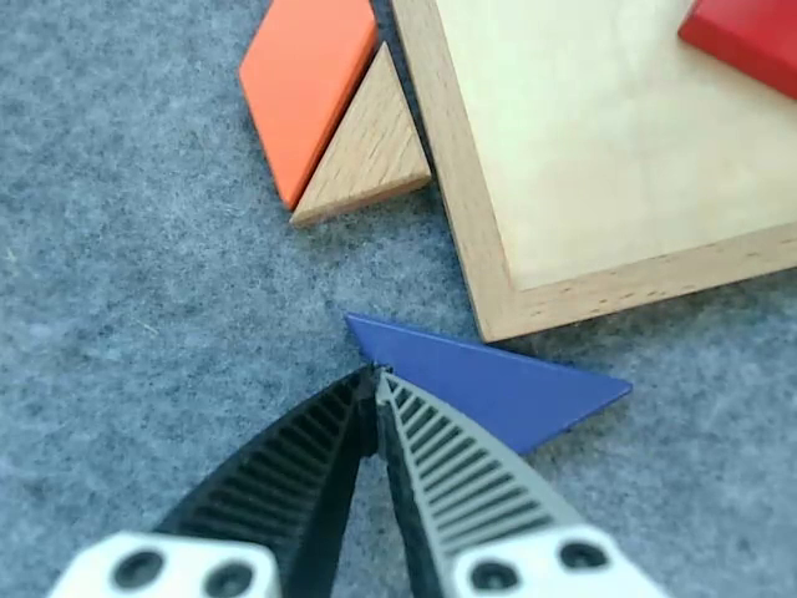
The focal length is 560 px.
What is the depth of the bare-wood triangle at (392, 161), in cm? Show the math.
Actual span ≈ 2.5 cm
Opposite edges: (335, 131), (430, 181)
Apparent span = √((430 - 335)² + (181 - 131)²) = 107 px
Depth = focal length · actual span / apparent span = 560 · 2.5 / 107 = 13.1 cm
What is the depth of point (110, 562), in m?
0.072
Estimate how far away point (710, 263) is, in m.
0.121
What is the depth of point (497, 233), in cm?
12.5
